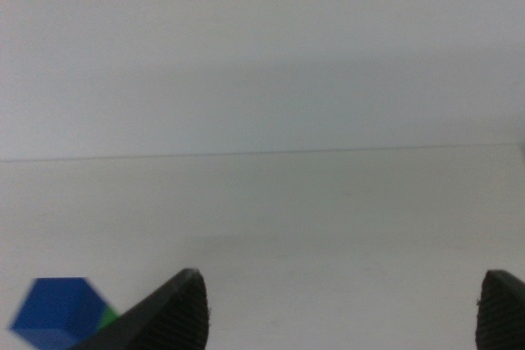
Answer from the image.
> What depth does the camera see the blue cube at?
~41.1 cm
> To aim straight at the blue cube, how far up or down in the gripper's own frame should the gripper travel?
down: 17.9 cm
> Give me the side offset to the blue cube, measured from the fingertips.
left: 23.8 cm
